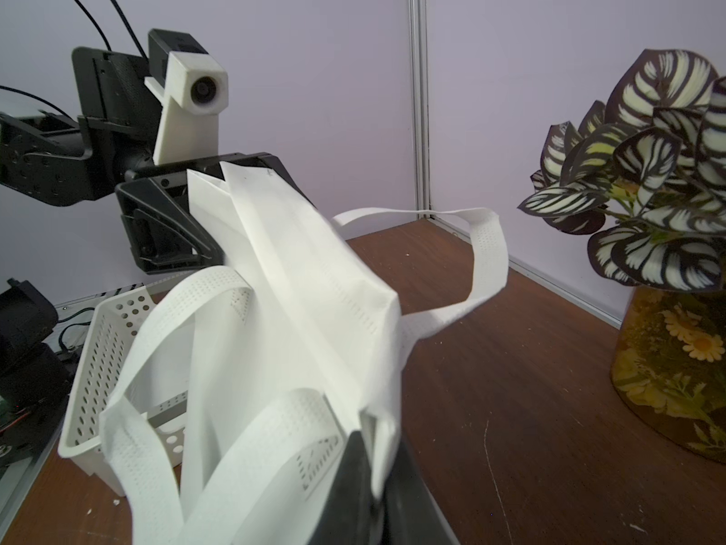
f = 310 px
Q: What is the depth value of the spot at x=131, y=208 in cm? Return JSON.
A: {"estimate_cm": 22.0}
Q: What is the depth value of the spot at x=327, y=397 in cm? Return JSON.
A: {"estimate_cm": 11.0}
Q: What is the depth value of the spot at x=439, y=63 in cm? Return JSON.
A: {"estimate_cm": 64.4}
